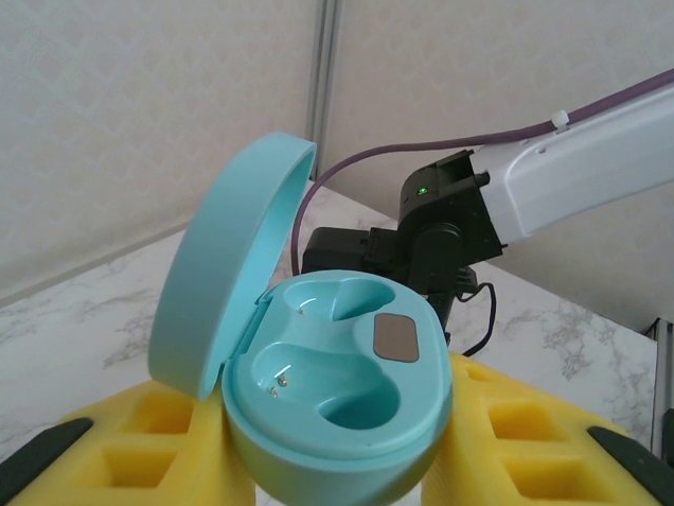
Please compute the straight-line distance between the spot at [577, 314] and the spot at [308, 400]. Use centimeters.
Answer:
71.2
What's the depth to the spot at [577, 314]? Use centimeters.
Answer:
66.0
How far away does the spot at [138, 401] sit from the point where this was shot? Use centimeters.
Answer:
6.8
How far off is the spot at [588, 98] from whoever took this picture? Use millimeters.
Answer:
619
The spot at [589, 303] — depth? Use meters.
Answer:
0.740
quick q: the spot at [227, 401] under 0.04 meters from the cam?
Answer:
no
